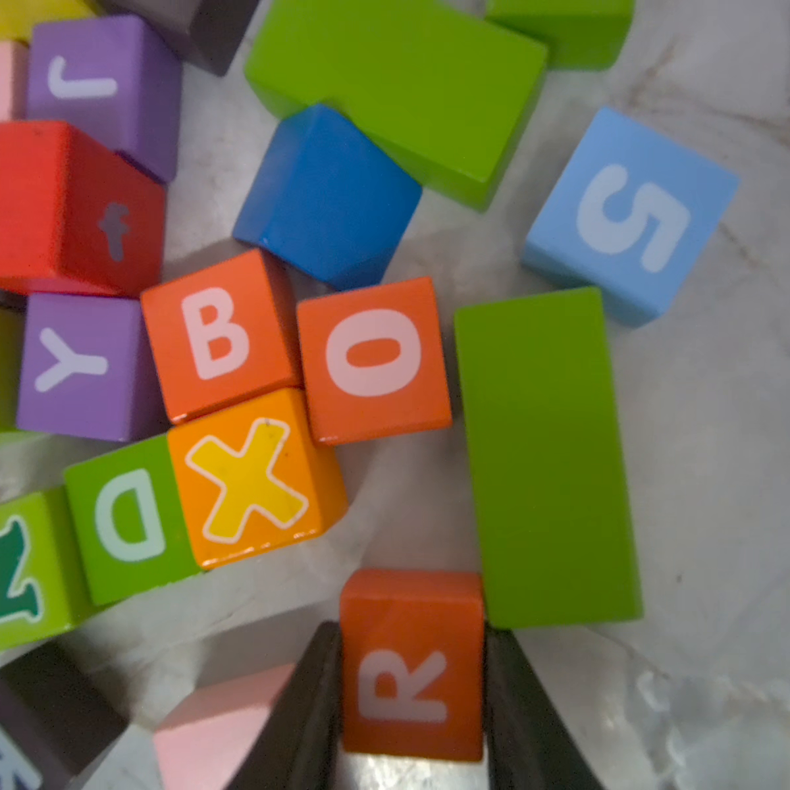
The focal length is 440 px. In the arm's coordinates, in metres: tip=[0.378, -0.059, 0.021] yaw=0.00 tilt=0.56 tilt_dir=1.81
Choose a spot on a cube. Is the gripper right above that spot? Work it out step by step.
Cube: pixel (51, 215)
Going straight down, the gripper lands at: (416, 645)
Offset right in the picture ~ -0.068 m
Offset up in the picture ~ 0.081 m
Picture right, in the arm's axes = (cos(yaw), sin(yaw)) = (cos(0.00), sin(0.00)) = (1.000, 0.000)
Picture up, in the arm's axes = (-sin(yaw), cos(yaw)) = (0.000, 1.000)
Move = offset right * picture right + offset up * picture up = -0.068 * (1.000, 0.000) + 0.081 * (0.000, 1.000) = (-0.068, 0.081) m
Goal = tip + move = (0.378, -0.059) + (-0.068, 0.081) = (0.310, 0.022) m
Length of the move = sqrt((-0.068)**2 + 0.081**2) = 0.106 m
Lined up (within 0.02 m)? 0.106 >= 0.02, so no
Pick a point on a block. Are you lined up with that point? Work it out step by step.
Block: pixel (640, 199)
Going straight down, the gripper lands at: (416, 645)
Offset right in the picture ~ 0.044 m
Offset up in the picture ~ 0.084 m
Picture right, in the arm's axes = (cos(yaw), sin(yaw)) = (cos(0.00), sin(0.00)) = (1.000, 0.000)
Picture up, in the arm's axes = (-sin(yaw), cos(yaw)) = (0.000, 1.000)
Move = offset right * picture right + offset up * picture up = 0.044 * (1.000, 0.000) + 0.084 * (0.000, 1.000) = (0.044, 0.084) m
Goal = tip + move = (0.378, -0.059) + (0.044, 0.084) = (0.422, 0.025) m
Length of the move = sqrt(0.044**2 + 0.084**2) = 0.095 m
Lined up (within 0.02 m)? 0.095 >= 0.02, so no
